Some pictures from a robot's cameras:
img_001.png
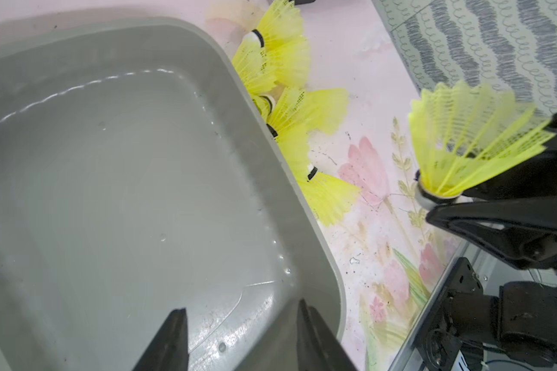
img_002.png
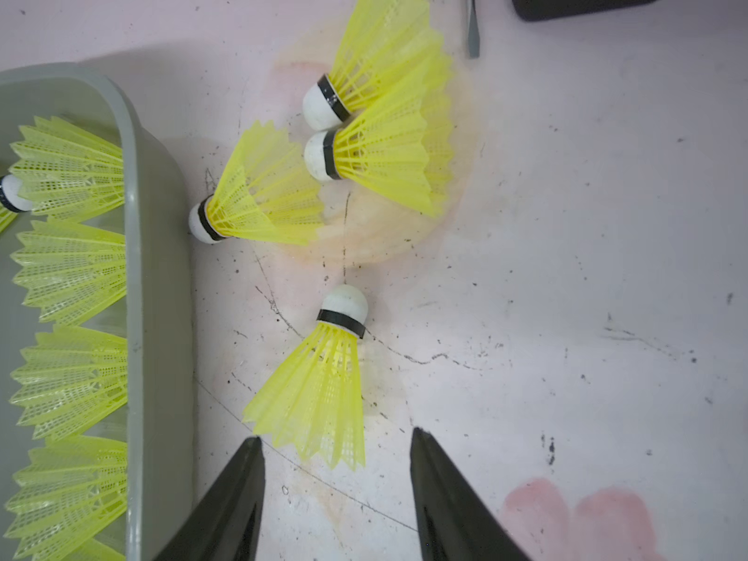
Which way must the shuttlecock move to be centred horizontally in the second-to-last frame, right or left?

left

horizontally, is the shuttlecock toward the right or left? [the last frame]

left

